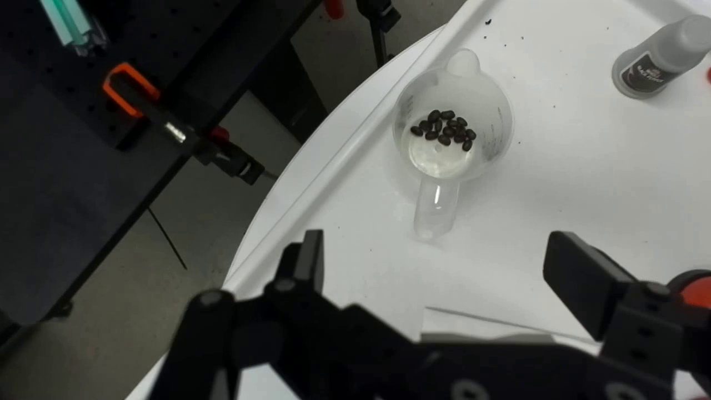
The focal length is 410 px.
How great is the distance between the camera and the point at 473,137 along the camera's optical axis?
33.1 centimetres

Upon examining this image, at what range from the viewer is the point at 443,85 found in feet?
1.05

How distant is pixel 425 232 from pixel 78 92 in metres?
0.31

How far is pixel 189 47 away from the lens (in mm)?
330

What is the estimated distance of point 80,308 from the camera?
1.25 meters

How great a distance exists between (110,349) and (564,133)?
4.498 ft

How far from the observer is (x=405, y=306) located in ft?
1.18

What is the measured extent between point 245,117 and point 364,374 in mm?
1266

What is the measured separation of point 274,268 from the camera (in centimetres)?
37.6

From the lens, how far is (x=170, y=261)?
1236 millimetres

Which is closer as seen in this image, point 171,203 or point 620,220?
point 620,220

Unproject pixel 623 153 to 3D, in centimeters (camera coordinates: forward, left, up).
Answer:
(34.7, -22.7, 4.1)

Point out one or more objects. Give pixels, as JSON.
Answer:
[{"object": "clear jar", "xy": [491, 105]}]

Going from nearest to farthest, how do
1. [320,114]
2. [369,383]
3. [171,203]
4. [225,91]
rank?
[369,383] < [225,91] < [320,114] < [171,203]

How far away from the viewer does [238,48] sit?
0.34 m

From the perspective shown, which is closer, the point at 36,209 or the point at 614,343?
the point at 614,343

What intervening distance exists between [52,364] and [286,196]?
1.32 metres

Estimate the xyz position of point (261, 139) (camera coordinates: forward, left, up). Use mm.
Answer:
(1254, 291, 189)
